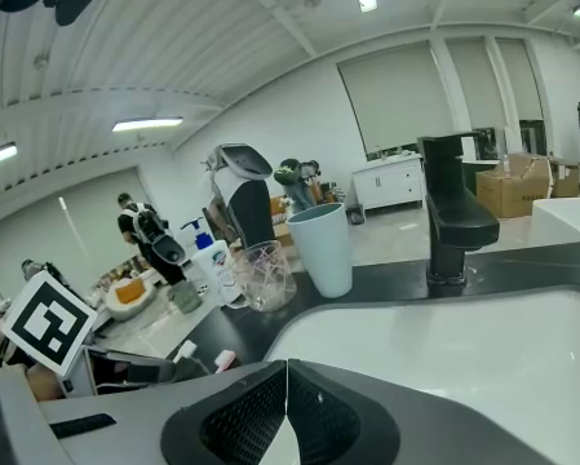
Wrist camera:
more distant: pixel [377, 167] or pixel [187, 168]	pixel [187, 168]
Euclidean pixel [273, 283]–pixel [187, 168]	16.9 feet
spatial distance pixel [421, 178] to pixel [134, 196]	17.3 feet
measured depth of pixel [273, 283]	0.9 feet
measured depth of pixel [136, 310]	8.2 feet
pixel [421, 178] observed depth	8.1 feet
